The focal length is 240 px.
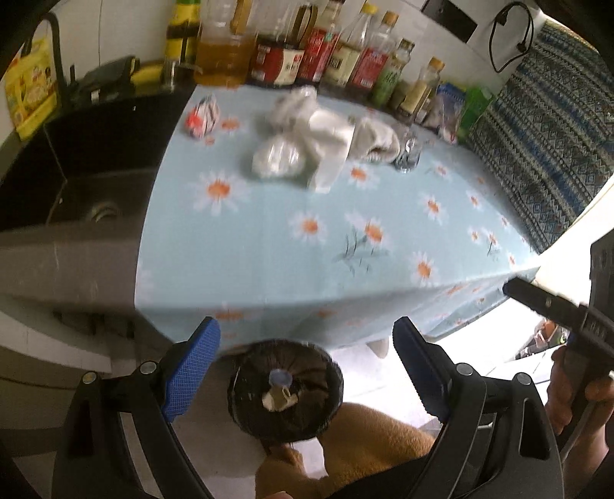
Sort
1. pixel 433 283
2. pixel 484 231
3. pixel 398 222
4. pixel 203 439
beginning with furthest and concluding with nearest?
pixel 203 439 → pixel 484 231 → pixel 398 222 → pixel 433 283

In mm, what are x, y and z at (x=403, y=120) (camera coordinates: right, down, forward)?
(231, -330, 474)

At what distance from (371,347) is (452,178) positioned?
0.939 m

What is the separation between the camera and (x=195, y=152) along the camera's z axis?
24.6cm

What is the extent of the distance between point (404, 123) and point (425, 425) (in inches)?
56.18

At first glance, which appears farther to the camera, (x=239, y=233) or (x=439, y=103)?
(x=439, y=103)

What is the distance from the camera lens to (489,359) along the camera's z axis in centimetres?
123.0

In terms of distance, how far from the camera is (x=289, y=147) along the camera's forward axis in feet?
0.735

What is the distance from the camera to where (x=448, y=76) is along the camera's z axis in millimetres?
445

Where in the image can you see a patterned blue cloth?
(545, 146)

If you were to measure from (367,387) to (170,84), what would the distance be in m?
1.321

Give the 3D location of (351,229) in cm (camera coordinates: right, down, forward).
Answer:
(4.7, -2.9, 25.3)

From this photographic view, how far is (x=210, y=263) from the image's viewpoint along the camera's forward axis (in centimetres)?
18.9

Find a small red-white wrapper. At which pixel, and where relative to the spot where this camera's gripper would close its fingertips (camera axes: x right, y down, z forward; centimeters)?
[202,119], offset (-13.4, -20.9, 11.2)

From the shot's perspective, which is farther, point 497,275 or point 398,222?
point 497,275

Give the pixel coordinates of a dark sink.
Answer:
(88, 173)

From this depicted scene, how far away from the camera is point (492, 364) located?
3.983 ft

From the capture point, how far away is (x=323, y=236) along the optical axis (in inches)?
9.34

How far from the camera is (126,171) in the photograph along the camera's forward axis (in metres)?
0.409

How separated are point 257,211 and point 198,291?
0.322 feet
